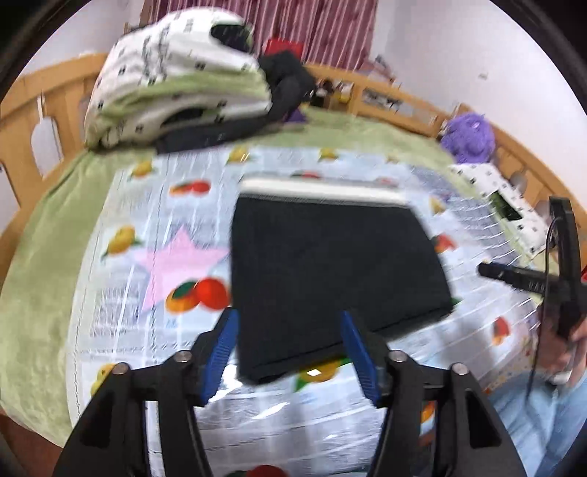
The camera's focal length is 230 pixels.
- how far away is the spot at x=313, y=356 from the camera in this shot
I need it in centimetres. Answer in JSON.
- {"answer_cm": 20.2}
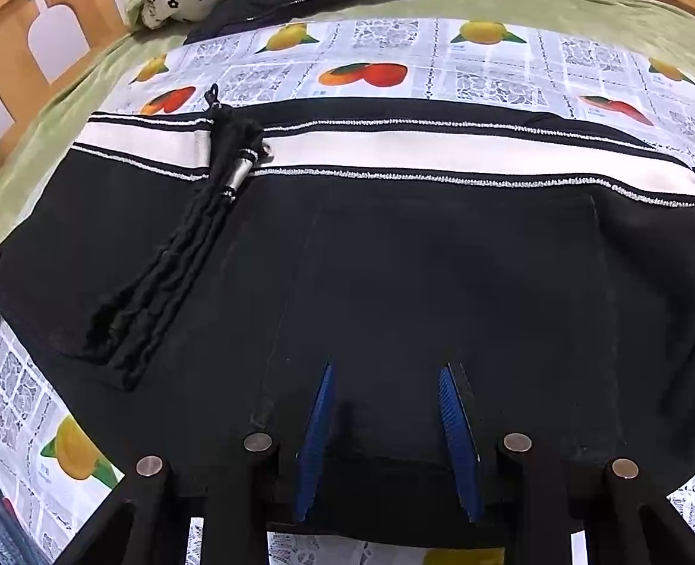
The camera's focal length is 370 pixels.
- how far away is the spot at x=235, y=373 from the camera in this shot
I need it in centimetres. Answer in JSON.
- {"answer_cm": 18.0}
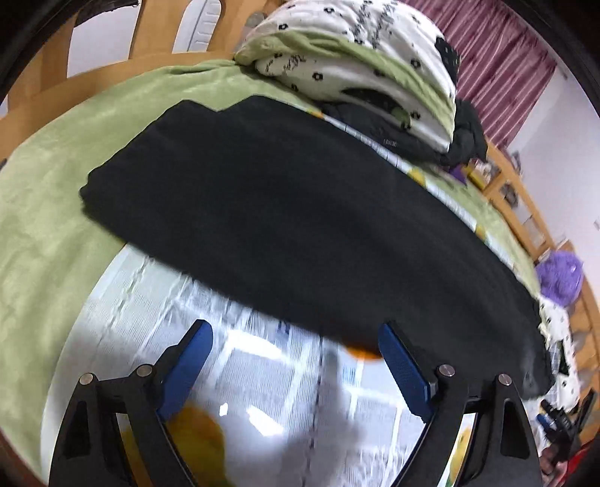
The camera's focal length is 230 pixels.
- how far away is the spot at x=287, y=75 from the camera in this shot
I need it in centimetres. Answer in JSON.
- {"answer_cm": 43.8}
